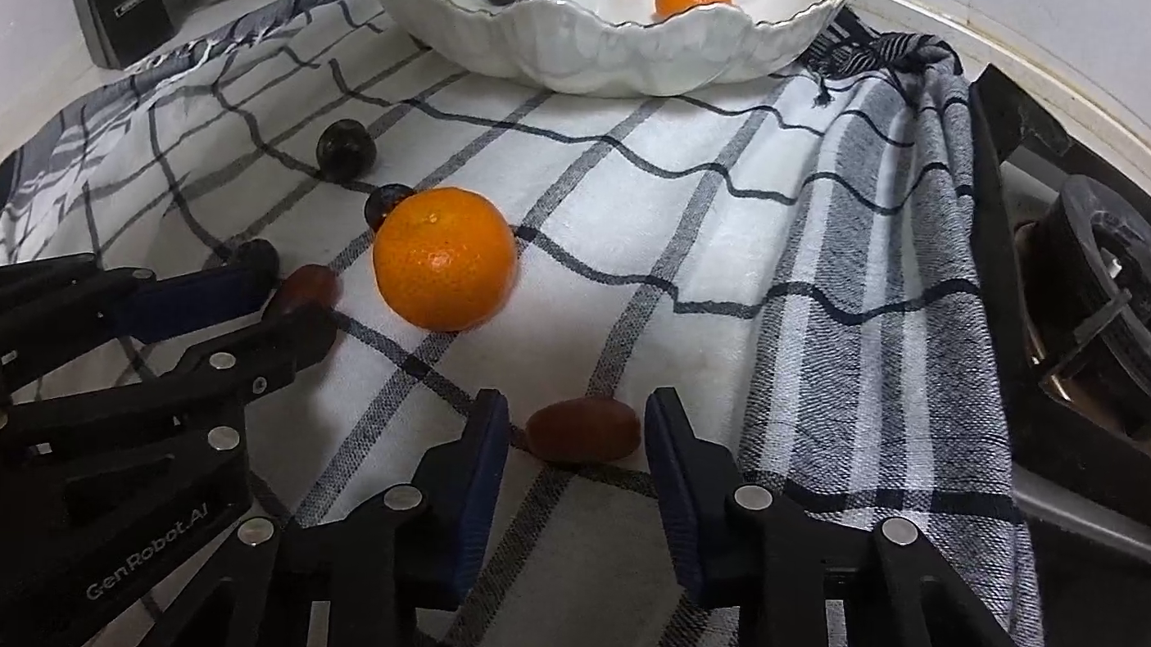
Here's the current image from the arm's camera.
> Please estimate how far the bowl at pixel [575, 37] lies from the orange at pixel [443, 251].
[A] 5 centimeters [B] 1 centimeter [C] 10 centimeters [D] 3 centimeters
[C] 10 centimeters
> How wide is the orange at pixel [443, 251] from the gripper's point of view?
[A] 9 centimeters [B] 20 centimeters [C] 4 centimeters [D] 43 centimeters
[C] 4 centimeters
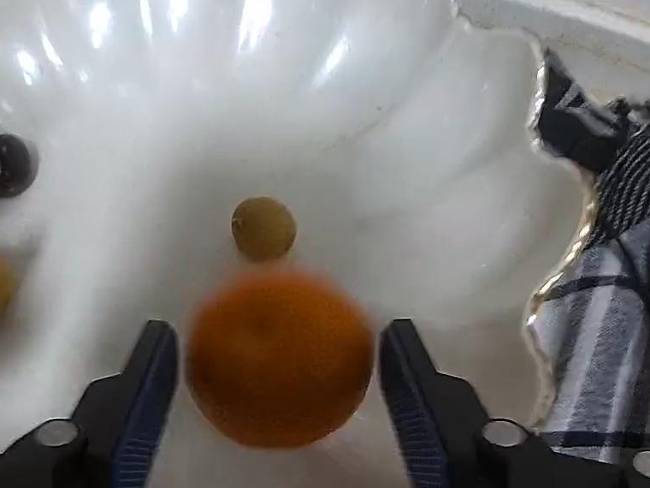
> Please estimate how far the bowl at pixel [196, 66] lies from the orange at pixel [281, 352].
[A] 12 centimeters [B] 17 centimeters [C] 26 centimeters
[B] 17 centimeters
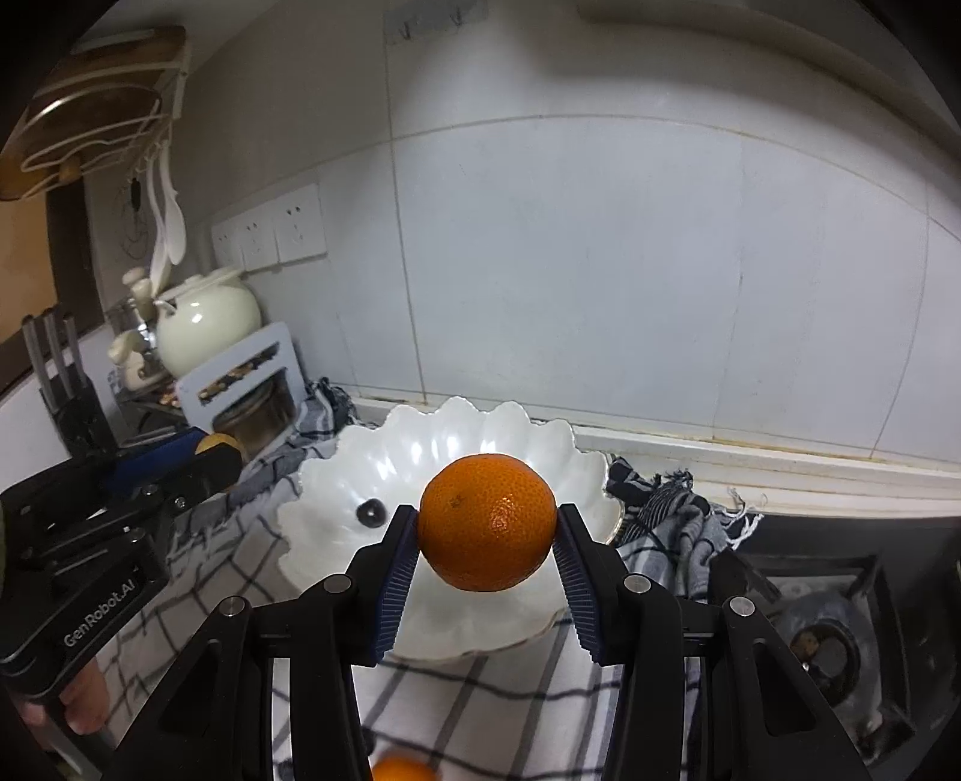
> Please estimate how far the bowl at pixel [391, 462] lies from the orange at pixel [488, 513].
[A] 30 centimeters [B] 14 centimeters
[A] 30 centimeters
